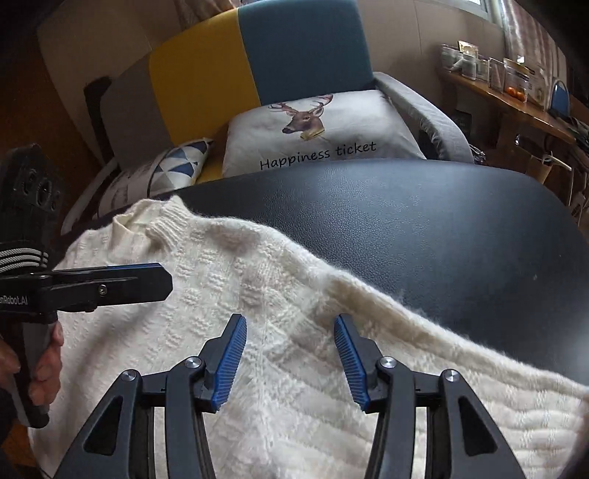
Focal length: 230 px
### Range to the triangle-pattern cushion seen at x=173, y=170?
In this image, the depth of the triangle-pattern cushion seen at x=173, y=170 is roughly 56.7 centimeters.

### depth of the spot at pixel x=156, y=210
The depth of the spot at pixel x=156, y=210 is 24.1 centimeters.

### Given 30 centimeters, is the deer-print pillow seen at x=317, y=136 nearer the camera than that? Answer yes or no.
no

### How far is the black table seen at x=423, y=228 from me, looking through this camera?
As far as I can tell, the black table seen at x=423, y=228 is 16.6 centimeters from the camera.

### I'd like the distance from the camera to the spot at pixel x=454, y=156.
The spot at pixel x=454, y=156 lies at roughly 26.2 centimeters from the camera.

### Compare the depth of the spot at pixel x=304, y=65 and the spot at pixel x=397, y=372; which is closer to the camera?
Out of the spot at pixel x=304, y=65 and the spot at pixel x=397, y=372, closest to the camera is the spot at pixel x=397, y=372.

